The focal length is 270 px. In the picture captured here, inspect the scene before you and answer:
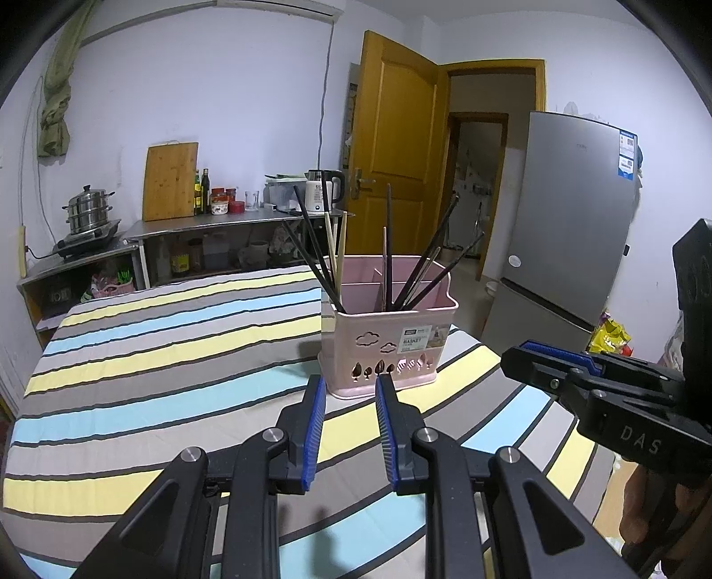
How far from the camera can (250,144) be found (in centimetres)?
133.2

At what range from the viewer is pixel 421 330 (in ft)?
0.962

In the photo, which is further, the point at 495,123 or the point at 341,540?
the point at 495,123

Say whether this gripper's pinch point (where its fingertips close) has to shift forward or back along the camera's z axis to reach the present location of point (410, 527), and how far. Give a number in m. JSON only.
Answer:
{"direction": "forward", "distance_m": 0.039}

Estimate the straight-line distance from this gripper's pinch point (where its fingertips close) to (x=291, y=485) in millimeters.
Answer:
69

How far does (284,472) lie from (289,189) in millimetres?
1560

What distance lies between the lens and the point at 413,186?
1.729 meters

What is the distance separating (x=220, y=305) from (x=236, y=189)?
1.279m

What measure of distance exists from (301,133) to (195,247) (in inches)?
38.15

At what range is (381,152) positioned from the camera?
1461 mm

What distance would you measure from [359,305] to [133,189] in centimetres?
158.8

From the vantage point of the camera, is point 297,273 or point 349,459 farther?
point 297,273

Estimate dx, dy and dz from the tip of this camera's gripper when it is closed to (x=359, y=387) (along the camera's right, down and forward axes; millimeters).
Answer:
(8, 53, 179)

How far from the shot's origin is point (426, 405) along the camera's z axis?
30.2cm

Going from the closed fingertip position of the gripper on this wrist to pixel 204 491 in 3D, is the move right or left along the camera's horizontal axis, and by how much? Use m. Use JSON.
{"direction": "left", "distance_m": 0.042}

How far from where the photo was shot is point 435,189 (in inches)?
73.74

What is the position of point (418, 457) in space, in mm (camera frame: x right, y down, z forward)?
(19, 43, 70)

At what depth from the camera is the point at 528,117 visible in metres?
1.823

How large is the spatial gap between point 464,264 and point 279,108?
2.938 m

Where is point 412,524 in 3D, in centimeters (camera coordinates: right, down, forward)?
(5.0, 17.6, 17.2)

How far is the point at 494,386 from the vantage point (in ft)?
1.092

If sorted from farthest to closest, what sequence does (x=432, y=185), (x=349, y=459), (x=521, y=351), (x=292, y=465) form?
(x=432, y=185) > (x=349, y=459) > (x=521, y=351) > (x=292, y=465)

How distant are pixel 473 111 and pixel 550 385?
136.70 inches

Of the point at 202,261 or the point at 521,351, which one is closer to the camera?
the point at 521,351

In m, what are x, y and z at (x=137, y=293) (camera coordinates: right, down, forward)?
(-0.483, -0.040, 0.473)

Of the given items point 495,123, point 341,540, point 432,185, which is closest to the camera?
point 341,540

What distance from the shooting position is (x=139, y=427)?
21.2cm
